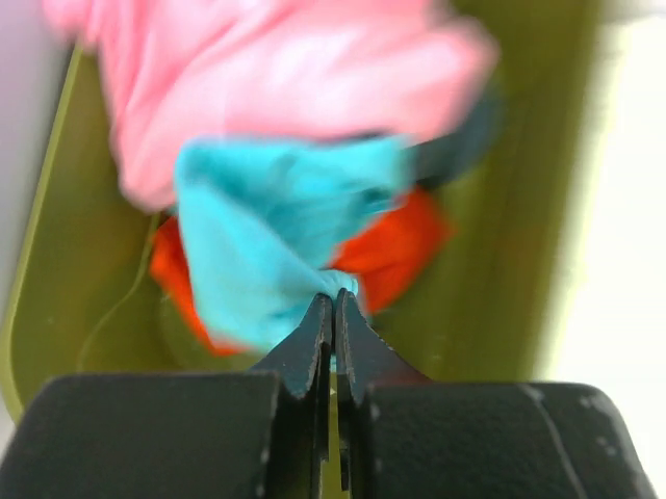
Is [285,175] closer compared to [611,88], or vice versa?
[285,175]

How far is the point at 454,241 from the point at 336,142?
163 millimetres

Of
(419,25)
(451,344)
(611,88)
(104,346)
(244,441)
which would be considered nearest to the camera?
(244,441)

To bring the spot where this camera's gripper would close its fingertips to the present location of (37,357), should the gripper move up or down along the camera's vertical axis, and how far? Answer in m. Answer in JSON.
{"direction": "down", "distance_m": 0.040}

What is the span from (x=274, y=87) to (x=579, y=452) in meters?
0.23

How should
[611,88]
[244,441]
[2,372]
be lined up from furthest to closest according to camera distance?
[611,88], [2,372], [244,441]

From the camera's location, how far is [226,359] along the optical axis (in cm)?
34.9

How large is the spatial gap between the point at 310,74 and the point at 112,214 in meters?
0.16

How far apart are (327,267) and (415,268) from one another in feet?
0.26

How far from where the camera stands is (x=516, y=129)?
0.29 metres

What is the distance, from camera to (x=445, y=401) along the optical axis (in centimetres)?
3.3

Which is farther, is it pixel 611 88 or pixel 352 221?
pixel 611 88

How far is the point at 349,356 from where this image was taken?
0.09m

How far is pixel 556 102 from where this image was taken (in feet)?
0.80

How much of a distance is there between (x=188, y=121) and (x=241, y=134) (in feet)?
0.10

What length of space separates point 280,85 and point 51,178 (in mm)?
131

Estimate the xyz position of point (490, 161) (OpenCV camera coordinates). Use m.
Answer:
(0.120, -0.071, 0.321)

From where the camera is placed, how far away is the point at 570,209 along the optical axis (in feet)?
0.68

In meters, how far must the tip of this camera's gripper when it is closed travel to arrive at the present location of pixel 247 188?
0.08

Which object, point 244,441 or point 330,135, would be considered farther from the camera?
point 330,135

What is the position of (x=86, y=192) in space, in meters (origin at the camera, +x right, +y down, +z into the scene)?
(-0.149, -0.034, 0.238)

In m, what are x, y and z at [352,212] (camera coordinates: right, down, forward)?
(0.008, -0.024, 0.249)

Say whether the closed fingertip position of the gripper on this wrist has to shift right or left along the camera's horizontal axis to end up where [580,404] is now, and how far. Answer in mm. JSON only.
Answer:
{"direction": "right", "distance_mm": 21}

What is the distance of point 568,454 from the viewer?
30 millimetres

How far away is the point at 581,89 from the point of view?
21.8 centimetres

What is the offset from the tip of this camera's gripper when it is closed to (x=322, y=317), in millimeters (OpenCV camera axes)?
(-3, 0, -34)

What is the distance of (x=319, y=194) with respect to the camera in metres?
0.23
